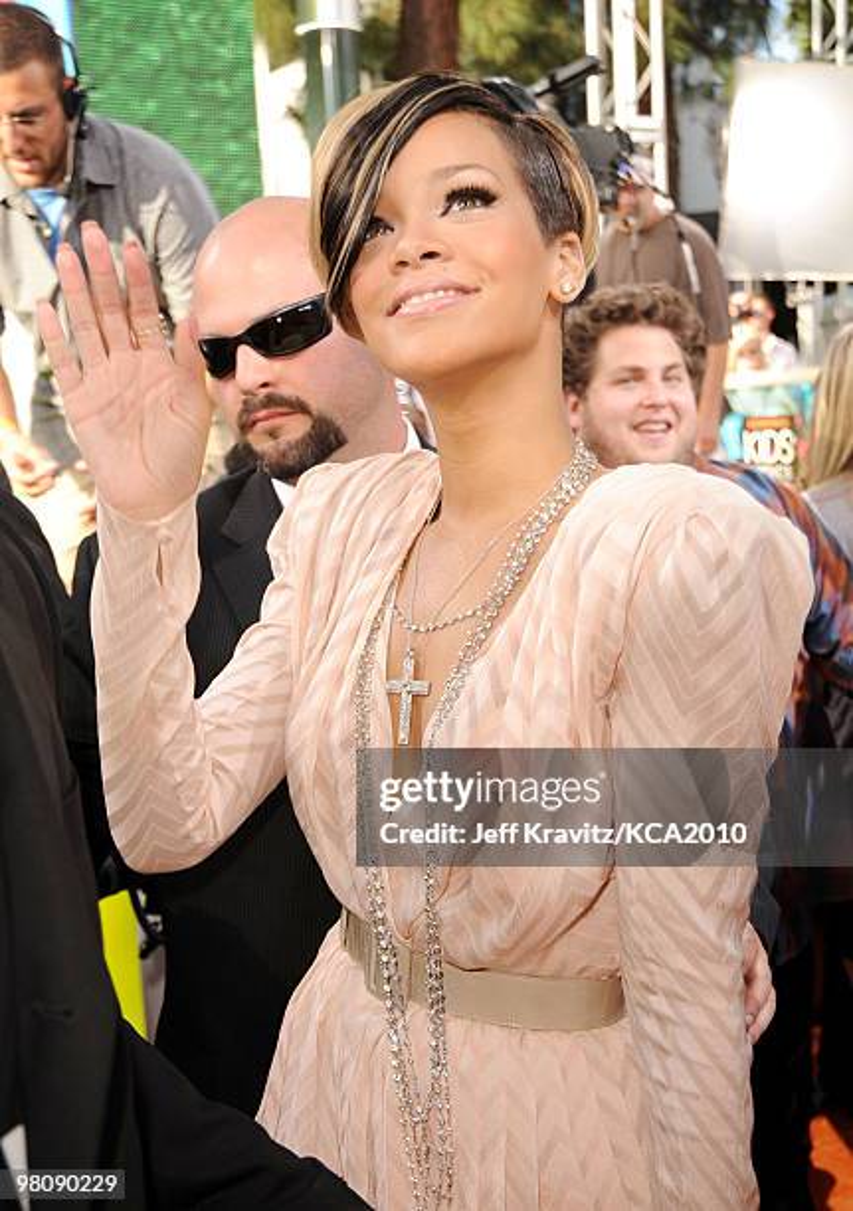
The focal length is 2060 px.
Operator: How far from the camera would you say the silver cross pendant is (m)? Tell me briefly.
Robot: Maybe 1.65 m.
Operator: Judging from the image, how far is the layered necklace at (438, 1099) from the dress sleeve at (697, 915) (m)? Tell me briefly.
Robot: Around 0.28 m, point to point.
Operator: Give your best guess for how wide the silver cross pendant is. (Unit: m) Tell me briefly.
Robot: 0.03 m
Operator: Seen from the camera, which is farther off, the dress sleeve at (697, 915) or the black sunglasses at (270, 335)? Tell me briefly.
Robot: I think the black sunglasses.
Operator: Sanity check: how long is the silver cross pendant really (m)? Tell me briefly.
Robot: 0.08 m, roughly.
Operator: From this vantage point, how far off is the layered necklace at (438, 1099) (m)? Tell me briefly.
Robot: About 1.64 m from the camera.
